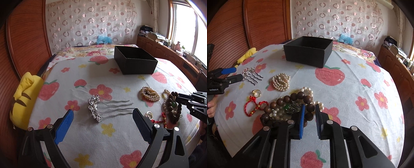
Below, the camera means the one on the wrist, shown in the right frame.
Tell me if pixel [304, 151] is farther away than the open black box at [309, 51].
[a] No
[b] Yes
[a] No

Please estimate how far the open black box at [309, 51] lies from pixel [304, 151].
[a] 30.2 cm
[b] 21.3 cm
[b] 21.3 cm

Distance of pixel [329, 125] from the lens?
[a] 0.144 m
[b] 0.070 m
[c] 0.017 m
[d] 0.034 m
[b] 0.070 m

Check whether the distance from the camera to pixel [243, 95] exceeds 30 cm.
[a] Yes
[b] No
[b] No

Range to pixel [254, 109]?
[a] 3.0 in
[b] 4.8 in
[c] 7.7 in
[b] 4.8 in

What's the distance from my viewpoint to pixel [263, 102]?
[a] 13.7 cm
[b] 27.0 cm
[a] 13.7 cm

